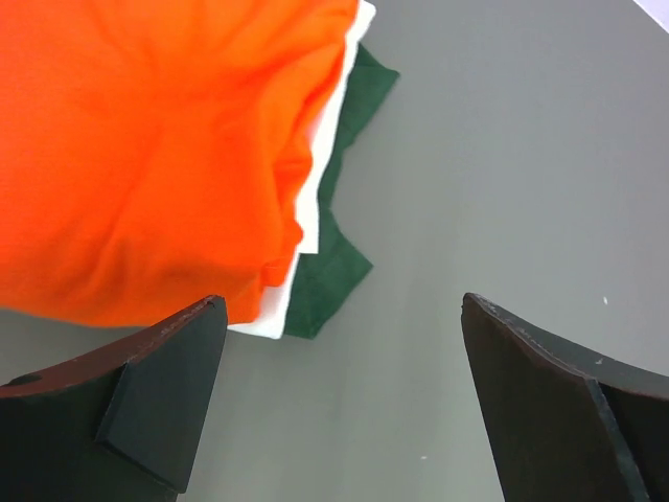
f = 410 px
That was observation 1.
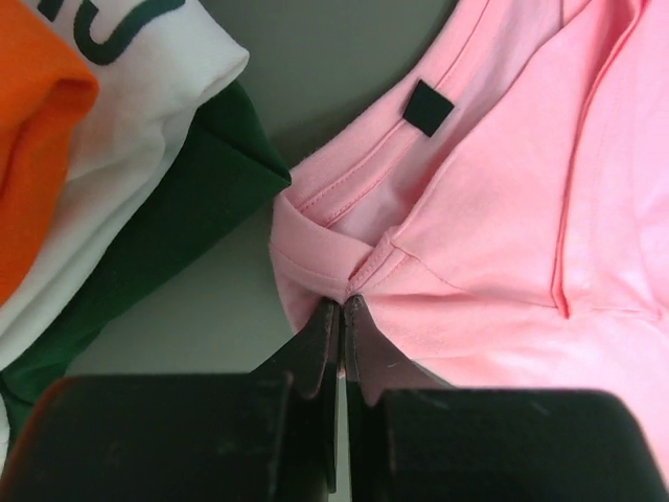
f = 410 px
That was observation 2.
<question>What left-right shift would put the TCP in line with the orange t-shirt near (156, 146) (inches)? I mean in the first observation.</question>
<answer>left by 3.3 inches</answer>
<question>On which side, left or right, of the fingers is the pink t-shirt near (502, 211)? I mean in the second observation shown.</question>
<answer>right</answer>
